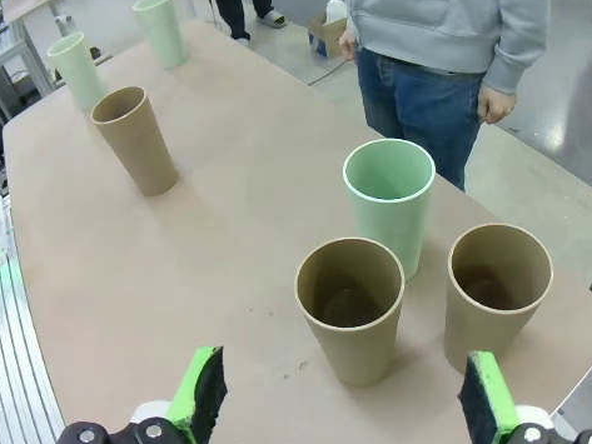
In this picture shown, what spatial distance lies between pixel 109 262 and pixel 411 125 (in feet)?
2.147

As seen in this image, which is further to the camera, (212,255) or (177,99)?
(177,99)

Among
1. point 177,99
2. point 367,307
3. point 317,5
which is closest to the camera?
point 367,307

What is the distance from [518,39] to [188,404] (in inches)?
32.14

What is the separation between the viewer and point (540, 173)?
1750 millimetres

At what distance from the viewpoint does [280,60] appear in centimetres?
267.7

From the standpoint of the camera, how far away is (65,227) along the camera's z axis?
694mm

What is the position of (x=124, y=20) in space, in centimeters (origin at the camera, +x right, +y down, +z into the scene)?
(-166.3, -192.8, 381.4)

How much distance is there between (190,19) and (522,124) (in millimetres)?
1622

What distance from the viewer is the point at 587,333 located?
429 millimetres

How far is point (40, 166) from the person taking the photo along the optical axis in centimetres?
82.6

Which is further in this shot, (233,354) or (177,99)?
(177,99)

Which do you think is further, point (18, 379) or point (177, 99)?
point (177, 99)

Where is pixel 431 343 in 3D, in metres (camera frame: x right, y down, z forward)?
(0.148, 0.134, 0.467)

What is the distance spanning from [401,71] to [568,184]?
1268 millimetres

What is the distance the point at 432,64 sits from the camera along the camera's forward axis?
0.785 metres

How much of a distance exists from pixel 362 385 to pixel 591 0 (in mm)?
3833

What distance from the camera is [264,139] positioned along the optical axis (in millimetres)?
738

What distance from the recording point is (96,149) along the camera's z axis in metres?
0.818

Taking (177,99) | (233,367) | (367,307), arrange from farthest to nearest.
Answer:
1. (177,99)
2. (233,367)
3. (367,307)

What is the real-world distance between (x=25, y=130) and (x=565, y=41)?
297.1cm

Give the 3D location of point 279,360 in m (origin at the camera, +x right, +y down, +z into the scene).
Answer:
(-0.019, 0.156, 0.488)

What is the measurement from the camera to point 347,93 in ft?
7.679
